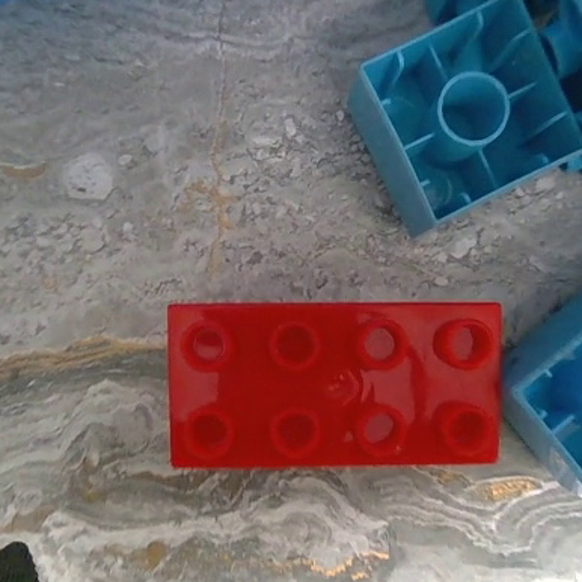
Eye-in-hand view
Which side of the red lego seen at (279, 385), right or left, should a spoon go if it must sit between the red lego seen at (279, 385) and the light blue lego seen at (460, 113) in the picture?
Right.
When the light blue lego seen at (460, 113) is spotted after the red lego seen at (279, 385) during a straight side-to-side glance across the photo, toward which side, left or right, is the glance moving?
Right.
